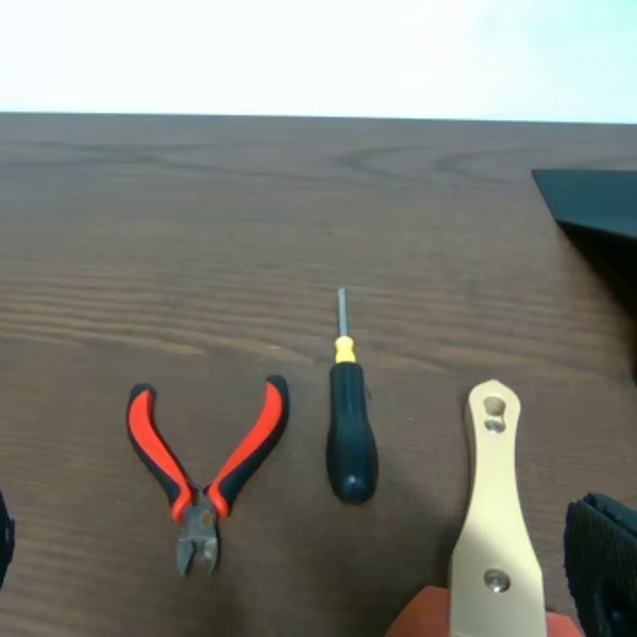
> What about the screwdriver, within 30 centimetres of the jaw tips? (Y/N)
Y
> How distant is the red-and-black tool handle at (264, 434) from the gripper fingertips? No need to be exact.
The distance separating the red-and-black tool handle at (264, 434) from the fingertips is 19 centimetres.
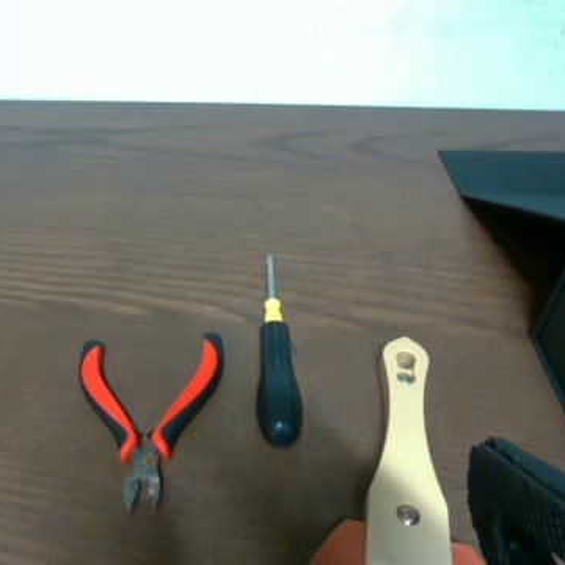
> What about the red-and-black tool handle at (101, 397), within 48 centimetres of the jaw tips? (Y/N)
Y
> How distant is the pliers from the gripper fingertips? No need to be exact.
The distance separating the pliers from the fingertips is 17 centimetres.
